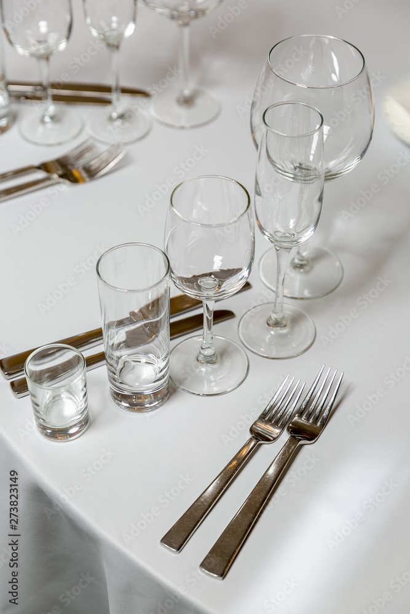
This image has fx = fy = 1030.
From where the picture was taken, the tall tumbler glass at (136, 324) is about 76.5 cm away.
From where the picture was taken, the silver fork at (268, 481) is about 72.6 cm away.
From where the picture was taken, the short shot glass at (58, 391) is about 76.0 cm away.
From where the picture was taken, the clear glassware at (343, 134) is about 82.3 cm away.
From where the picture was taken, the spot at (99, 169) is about 98.9 cm away.
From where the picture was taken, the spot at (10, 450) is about 75.5 cm away.
